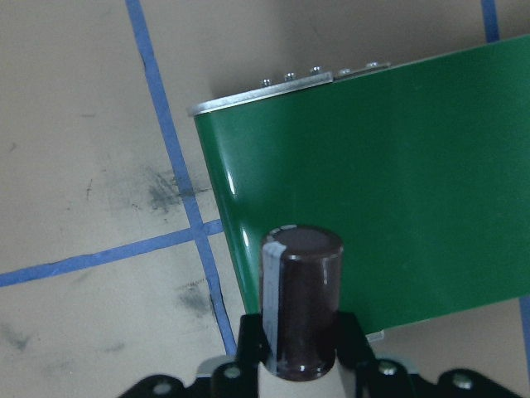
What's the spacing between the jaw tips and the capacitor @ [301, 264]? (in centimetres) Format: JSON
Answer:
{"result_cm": 4.9}
